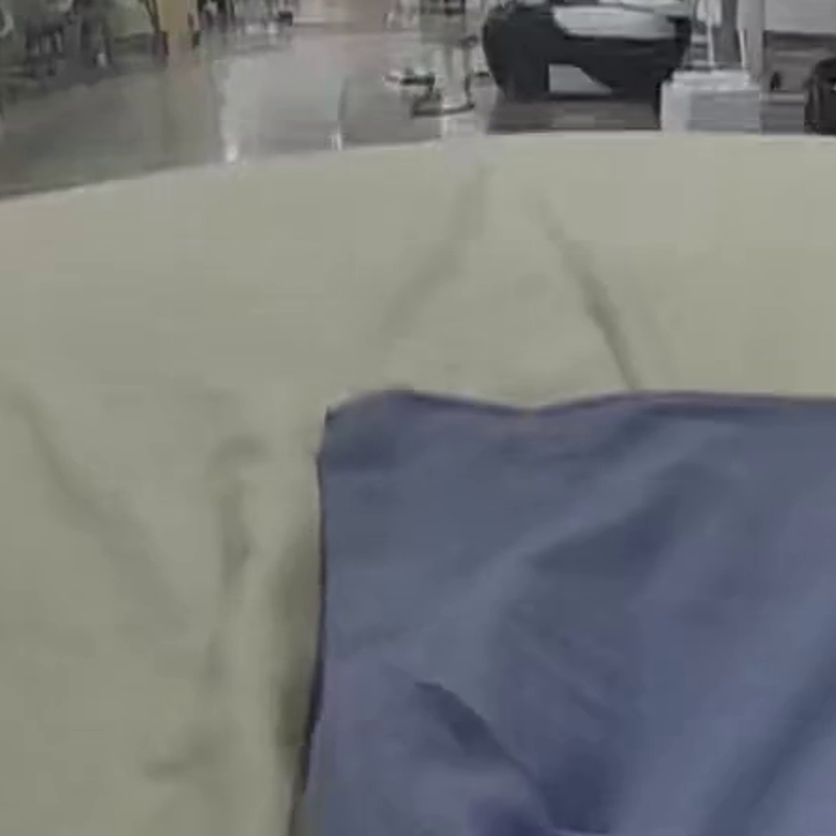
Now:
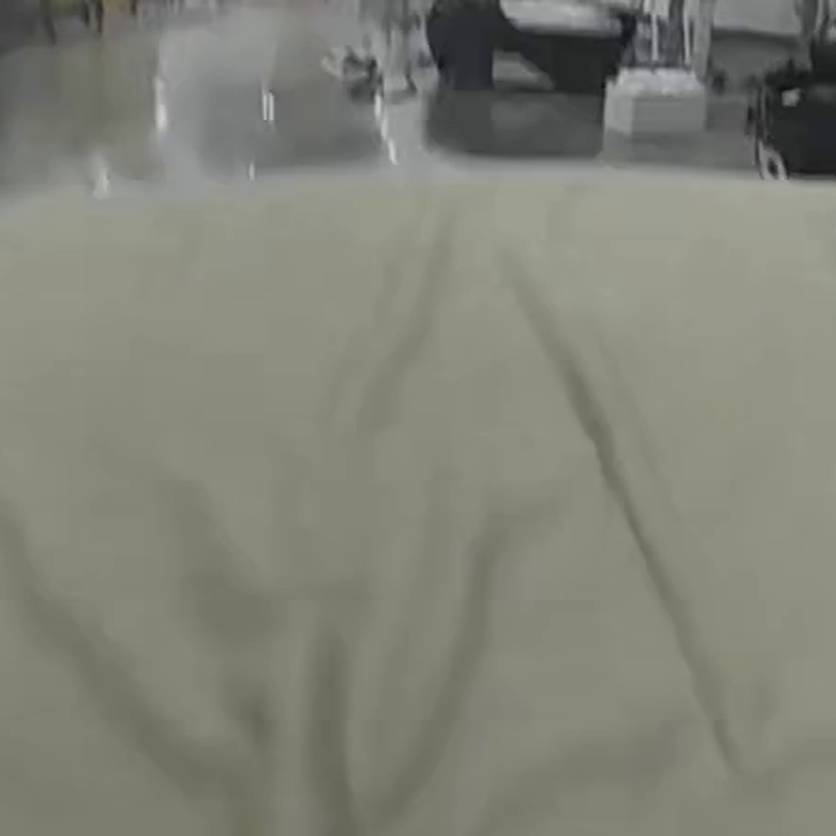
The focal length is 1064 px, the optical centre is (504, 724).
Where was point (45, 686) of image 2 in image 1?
[64, 544]
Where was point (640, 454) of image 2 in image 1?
[653, 346]
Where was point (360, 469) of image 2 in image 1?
[379, 366]
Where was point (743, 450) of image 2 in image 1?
[756, 340]
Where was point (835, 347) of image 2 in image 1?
out of view
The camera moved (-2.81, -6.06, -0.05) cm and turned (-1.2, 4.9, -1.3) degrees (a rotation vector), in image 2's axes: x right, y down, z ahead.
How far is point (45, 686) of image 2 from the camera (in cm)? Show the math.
In image 1: (64, 544)
Lens distortion: too large to triangulate
Depth ≈ 32.9 cm
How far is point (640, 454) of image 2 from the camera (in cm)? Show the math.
In image 1: (653, 346)
Lens distortion: too large to triangulate
Depth ≈ 46.5 cm
